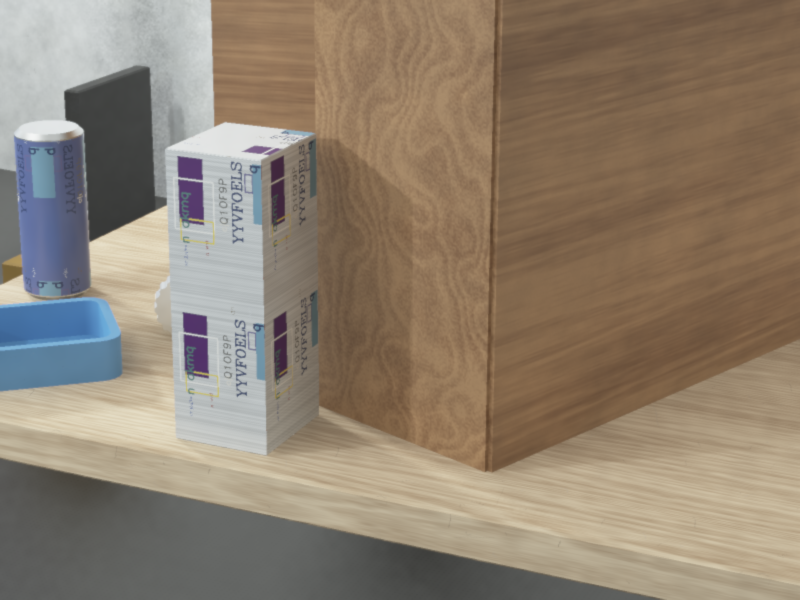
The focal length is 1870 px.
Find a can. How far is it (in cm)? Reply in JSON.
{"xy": [53, 209], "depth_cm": 143.8}
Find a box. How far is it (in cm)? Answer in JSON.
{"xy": [244, 285], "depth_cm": 115.3}
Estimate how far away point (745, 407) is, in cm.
126.6
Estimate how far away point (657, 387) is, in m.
1.27
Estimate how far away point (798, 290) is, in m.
1.38
